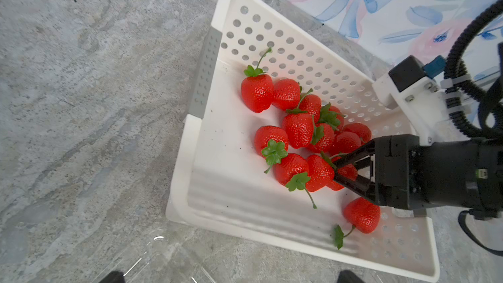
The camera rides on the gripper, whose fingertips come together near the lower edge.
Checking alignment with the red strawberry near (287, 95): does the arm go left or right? right
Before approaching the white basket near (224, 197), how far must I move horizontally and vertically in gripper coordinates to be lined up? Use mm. 7 mm to the left; 57 mm down
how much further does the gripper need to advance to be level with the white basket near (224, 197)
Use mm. 126 mm
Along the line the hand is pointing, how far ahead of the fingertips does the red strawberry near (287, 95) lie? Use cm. 21.5 cm
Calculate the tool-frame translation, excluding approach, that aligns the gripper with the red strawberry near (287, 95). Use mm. 69 mm to the right; 22 mm up
